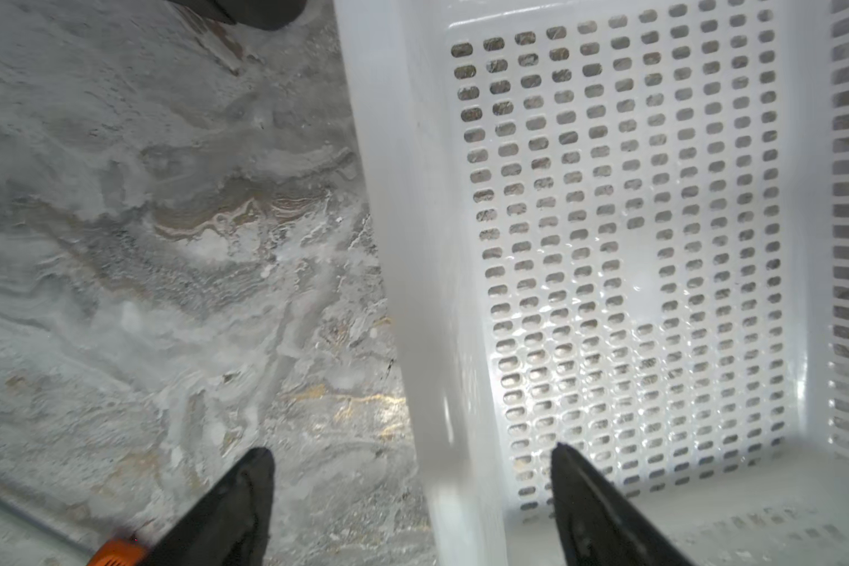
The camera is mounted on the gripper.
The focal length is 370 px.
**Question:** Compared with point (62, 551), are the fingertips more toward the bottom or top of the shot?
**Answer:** top

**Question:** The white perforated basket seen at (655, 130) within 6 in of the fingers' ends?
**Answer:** no

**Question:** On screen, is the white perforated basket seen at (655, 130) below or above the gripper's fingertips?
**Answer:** above

